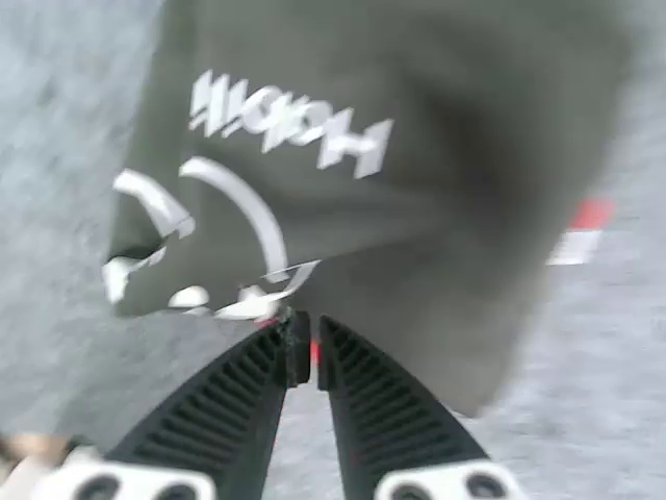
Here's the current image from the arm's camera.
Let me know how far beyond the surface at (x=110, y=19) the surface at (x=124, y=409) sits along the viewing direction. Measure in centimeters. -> 6.4 cm.
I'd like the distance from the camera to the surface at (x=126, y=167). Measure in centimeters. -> 20.5 cm.
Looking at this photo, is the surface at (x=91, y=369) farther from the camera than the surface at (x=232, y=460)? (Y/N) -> Y.
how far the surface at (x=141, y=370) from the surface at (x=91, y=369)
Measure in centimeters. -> 2.5 cm.
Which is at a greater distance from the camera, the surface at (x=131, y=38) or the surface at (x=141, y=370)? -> The surface at (x=141, y=370).
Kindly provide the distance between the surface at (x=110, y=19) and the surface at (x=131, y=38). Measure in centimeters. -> 1.0 cm.
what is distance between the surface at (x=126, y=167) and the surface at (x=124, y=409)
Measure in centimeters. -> 13.1 cm.
